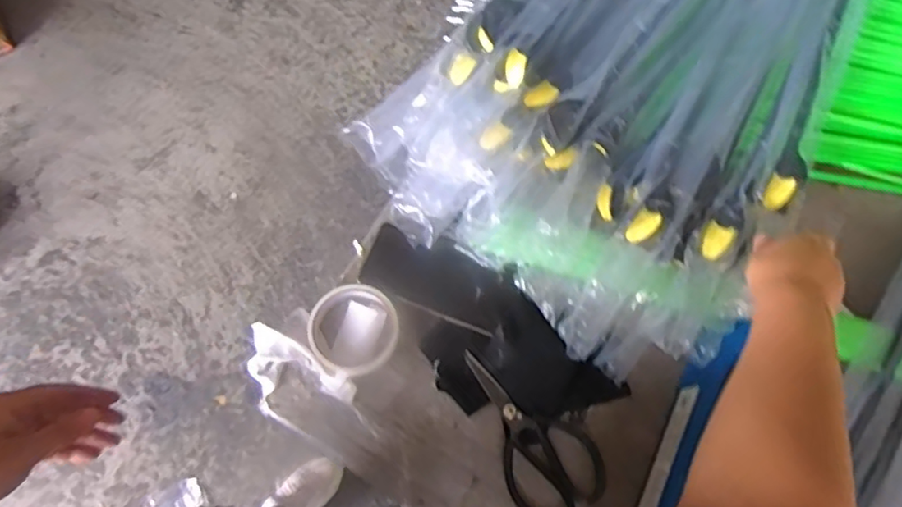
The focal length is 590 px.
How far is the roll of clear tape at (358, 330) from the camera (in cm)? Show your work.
Edges: (352, 284), (352, 377)
Physical span ≈ 9.3 cm
Apparent span = 377 - 284 = 93 px
Distance = focal length * physical span / apparent span = 590 * 9.3 / 93 = 59.0 cm
